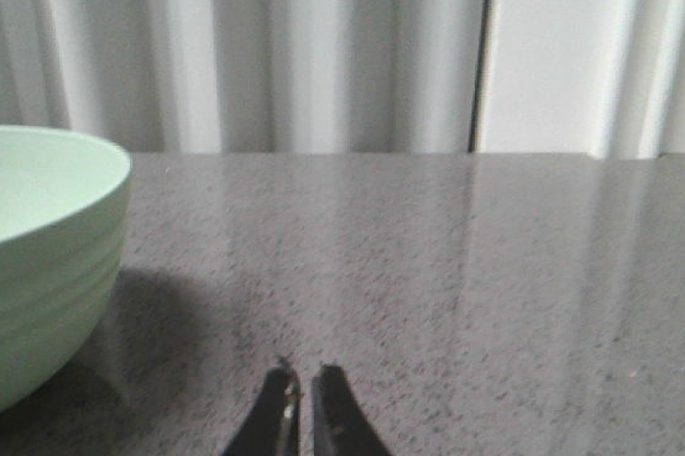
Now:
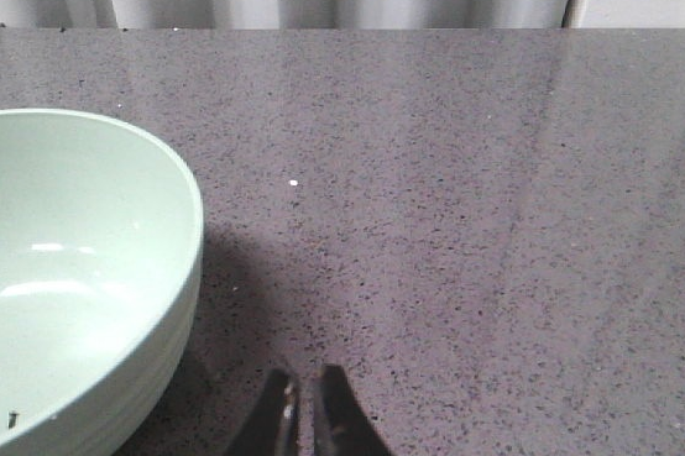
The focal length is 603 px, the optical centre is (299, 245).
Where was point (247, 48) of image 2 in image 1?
[191, 163]
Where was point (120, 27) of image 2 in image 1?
hidden
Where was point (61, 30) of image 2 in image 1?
hidden
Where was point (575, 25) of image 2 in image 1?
[478, 151]
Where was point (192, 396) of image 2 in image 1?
[110, 385]
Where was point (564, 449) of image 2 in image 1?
[493, 412]
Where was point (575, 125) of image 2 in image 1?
[484, 206]
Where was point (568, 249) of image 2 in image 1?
[484, 278]
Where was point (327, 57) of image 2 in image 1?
[263, 168]
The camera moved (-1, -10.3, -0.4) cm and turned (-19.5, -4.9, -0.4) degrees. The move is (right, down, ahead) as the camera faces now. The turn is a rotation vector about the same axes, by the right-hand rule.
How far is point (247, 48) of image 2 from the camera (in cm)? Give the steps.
In image 1: (191, 163)
Lens distortion: small
Without the rotation = (191, 163) rotated by (19.5, 4.9, 0.4) degrees = (236, -64)
Parallax in y = -64 - 48 = -112 px
Pixels from centre = -64 - 245 = -309 px
Depth = (focal length × move down - pixels from centre × move ahead) / parallax = (603 × (-10.3) - (-309) × (-0.4)) / (-112) = (-6210.9 - 123.6) / (-112) = -6334.5 / (-112) = 56.6 cm
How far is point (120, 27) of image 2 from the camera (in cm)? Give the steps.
In image 1: hidden, so can't triangulate
Depth by eye ≈ 62.5 cm
